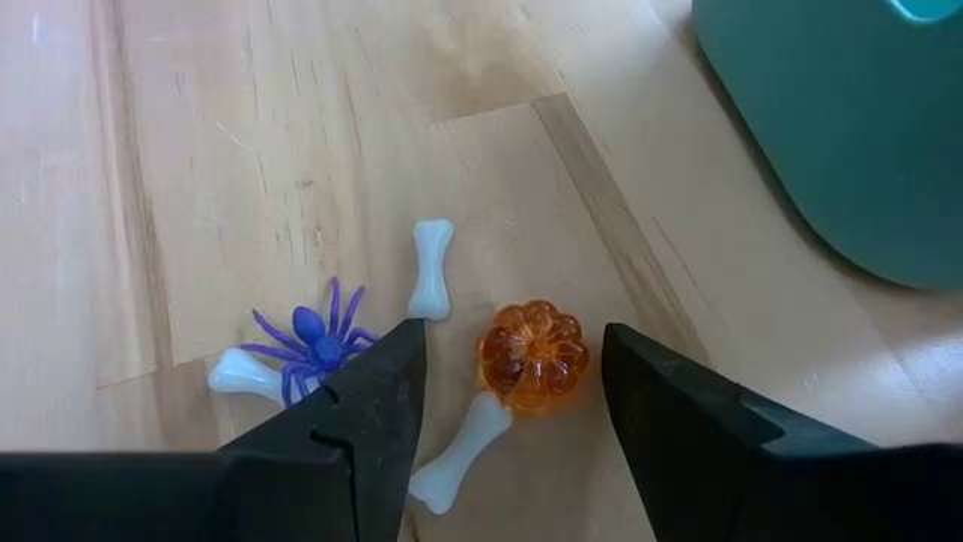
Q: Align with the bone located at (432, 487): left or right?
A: Left
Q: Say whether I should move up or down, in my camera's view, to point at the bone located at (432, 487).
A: Down
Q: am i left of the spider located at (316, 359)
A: No
